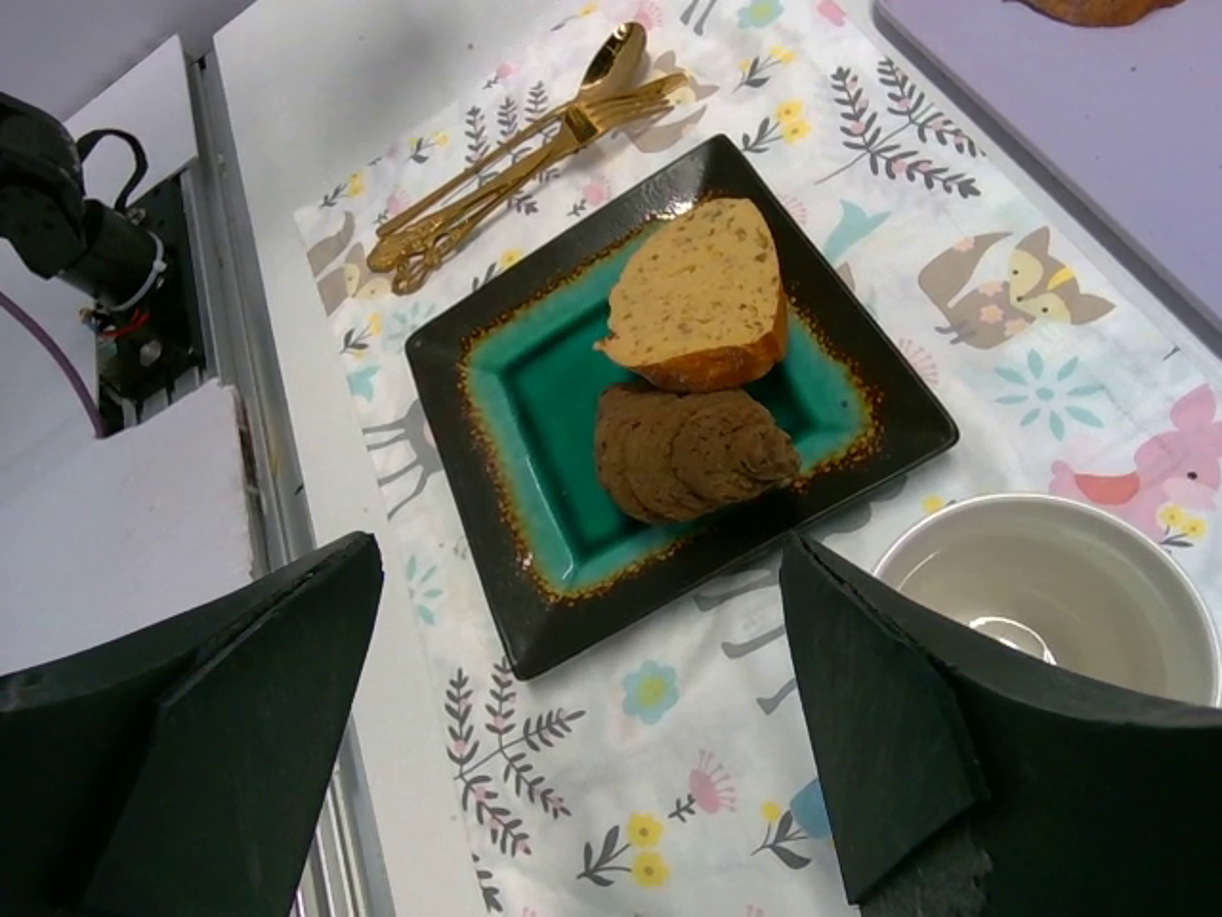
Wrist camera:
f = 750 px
the plate, width
A) 207 millimetres
B) 125 millimetres

A

camera to the plate distance pls
A) 199 millimetres
B) 786 millimetres
C) 100 millimetres
D) 396 millimetres

D

